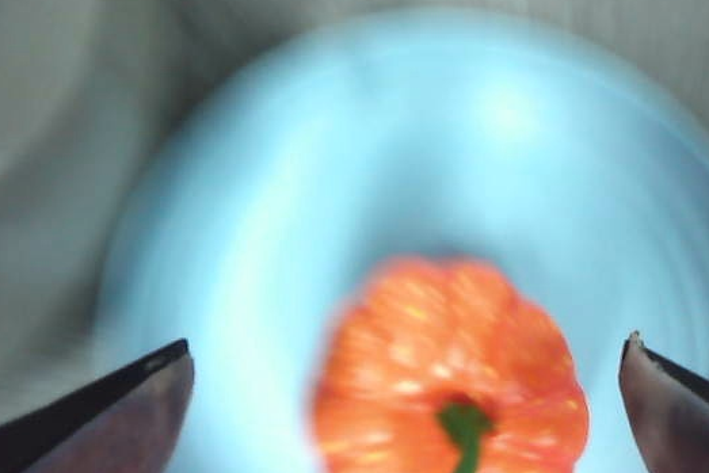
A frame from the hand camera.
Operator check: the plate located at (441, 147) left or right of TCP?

Right

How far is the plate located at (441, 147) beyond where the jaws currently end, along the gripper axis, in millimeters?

96 mm

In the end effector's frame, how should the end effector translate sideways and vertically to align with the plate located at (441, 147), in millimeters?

11 mm right; 25 mm up

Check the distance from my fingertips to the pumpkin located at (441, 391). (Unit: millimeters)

21 mm

